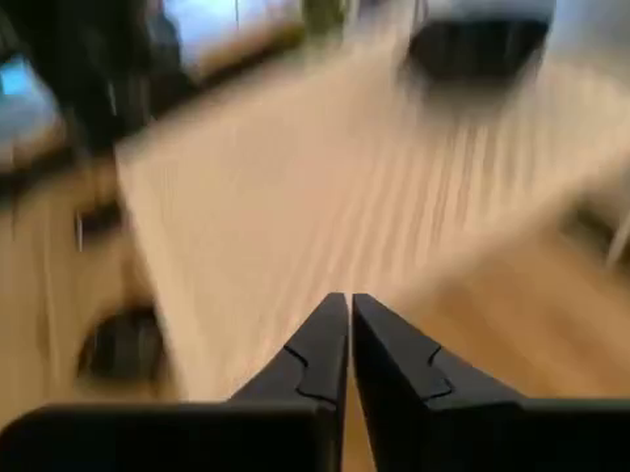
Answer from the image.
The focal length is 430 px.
Need to know if the spot at pixel (273, 140) is further from the camera than the spot at pixel (298, 319). Answer yes or no. -> yes
Need to know if the spot at pixel (465, 333) is further from the camera than the spot at pixel (43, 346). Answer yes or no. -> no
Need to know if the spot at pixel (469, 232) is further from the camera than the spot at pixel (131, 178). Answer yes or no. -> no
Guess how far the spot at pixel (355, 159) is from the lens. (in m) Just the number. -> 0.262
If you stretched a string from the spot at pixel (355, 159) straight to the spot at pixel (469, 232), how long would it be (m)? Just the number. -> 0.085
